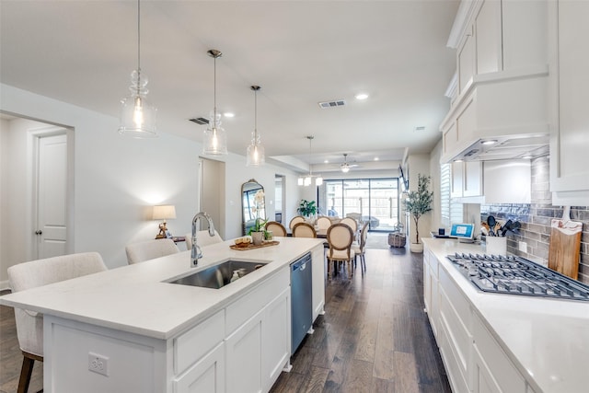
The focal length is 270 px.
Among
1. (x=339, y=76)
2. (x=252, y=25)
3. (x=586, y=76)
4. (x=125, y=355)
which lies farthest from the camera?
(x=339, y=76)

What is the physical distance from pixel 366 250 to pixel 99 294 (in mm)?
6788

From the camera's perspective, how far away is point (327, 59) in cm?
248

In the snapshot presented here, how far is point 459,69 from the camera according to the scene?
2.10 m

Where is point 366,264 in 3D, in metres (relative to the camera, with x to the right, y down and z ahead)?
(1.55, 1.46, 5.79)

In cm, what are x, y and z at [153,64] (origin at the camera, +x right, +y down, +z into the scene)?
(-133, -124, 255)

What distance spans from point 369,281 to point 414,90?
3050 millimetres

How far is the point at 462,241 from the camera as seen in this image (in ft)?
10.3

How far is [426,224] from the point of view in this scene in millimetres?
7129

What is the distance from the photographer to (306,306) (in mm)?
2641

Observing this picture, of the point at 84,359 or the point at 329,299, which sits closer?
the point at 84,359

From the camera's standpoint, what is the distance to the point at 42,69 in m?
2.64

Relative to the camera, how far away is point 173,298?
1341 mm

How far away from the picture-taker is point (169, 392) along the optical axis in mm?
1043

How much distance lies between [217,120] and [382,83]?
182cm

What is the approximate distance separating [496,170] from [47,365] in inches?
126

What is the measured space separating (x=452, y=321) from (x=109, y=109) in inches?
182

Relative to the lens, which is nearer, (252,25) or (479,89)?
(479,89)

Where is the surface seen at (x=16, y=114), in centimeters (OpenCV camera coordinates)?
(-319, -94, 310)

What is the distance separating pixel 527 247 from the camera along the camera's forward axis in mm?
2154

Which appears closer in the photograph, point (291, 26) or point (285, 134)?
point (291, 26)

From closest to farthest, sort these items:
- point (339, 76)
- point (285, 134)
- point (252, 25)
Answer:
point (252, 25)
point (339, 76)
point (285, 134)

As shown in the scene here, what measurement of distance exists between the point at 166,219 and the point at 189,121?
5.89 feet
